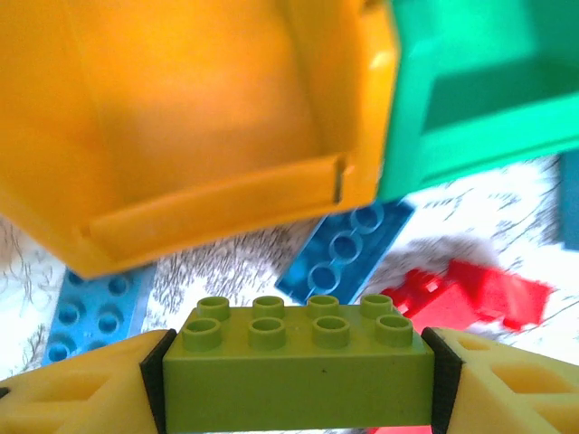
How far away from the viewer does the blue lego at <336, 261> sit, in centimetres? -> 15.2
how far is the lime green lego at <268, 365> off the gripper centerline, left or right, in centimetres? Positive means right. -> -0.7
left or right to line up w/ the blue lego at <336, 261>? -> right
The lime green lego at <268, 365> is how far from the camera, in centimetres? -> 7.5
